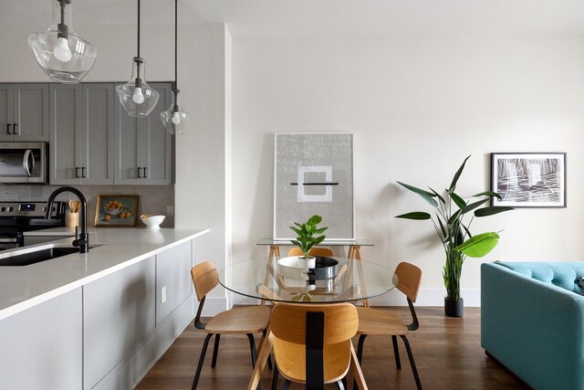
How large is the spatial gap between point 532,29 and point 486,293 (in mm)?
3124

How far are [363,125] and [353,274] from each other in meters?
2.24

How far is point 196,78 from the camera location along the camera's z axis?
11.5 feet

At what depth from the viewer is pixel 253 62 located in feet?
12.7

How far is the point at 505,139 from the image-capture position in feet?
12.5

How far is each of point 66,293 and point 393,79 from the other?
12.3 ft

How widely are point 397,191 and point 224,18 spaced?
2.72 metres

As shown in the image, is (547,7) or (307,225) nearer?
(307,225)

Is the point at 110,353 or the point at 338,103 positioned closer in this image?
the point at 110,353

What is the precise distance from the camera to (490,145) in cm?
383

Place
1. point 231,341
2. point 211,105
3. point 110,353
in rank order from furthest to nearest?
point 211,105 → point 231,341 → point 110,353

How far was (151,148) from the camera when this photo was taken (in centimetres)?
351

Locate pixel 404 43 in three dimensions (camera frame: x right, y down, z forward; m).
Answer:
(1.34, -1.80, 3.86)

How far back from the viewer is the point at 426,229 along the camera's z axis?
3859 mm

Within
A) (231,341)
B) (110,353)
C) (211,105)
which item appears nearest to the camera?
(110,353)

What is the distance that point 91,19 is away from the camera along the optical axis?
11.3ft

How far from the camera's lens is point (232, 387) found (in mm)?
2201

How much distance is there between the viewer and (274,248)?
11.7ft

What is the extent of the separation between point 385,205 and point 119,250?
2842mm

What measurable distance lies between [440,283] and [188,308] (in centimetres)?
286

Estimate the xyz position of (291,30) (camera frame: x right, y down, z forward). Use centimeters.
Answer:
(-1, -188, 371)

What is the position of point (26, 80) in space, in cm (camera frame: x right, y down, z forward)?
(-287, -124, 351)

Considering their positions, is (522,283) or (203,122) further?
(203,122)
